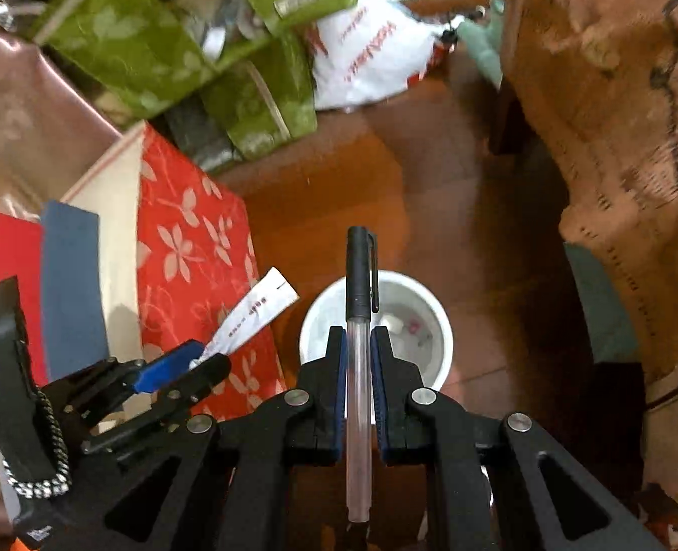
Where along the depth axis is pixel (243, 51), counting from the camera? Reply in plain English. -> Along the camera's viewing axis, pixel (243, 51) is 0.348 m out.
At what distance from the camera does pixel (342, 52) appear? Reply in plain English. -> Pixel (342, 52) lies at roughly 0.532 m from the camera.
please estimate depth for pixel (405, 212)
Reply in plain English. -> Judging by eye, pixel (405, 212) is 0.569 m from the camera.
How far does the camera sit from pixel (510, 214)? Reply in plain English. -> In this image, the depth of pixel (510, 214) is roughly 0.513 m.
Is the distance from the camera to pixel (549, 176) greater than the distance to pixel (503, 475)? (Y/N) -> Y
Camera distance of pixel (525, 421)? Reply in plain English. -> Pixel (525, 421) appears at a camera distance of 0.062 m.
